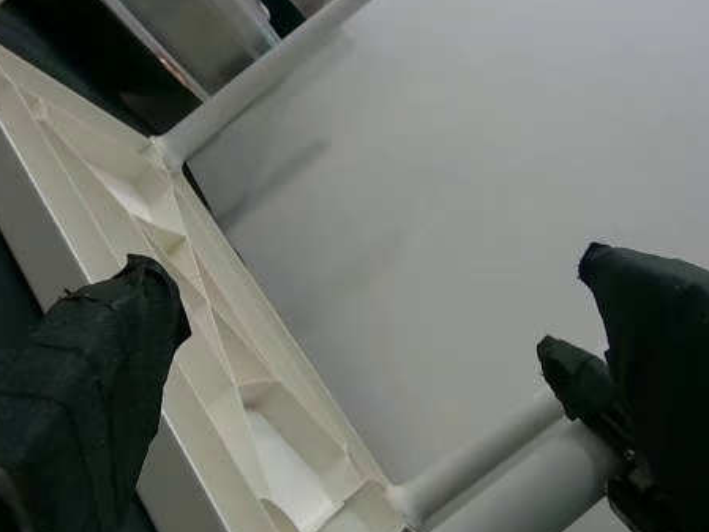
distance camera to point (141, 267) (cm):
9.4
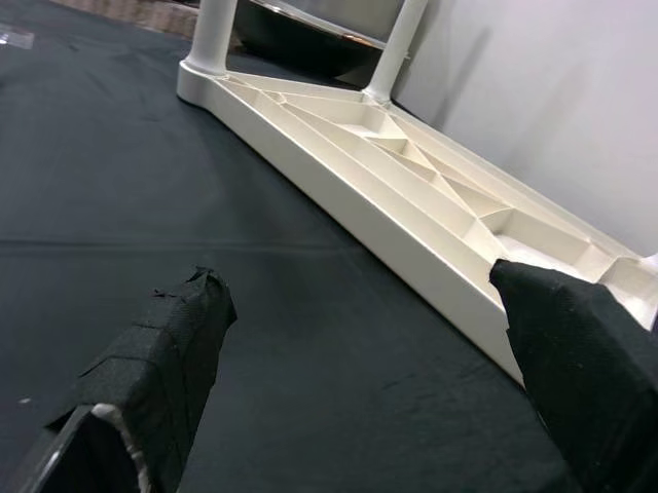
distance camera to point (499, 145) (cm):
68.9
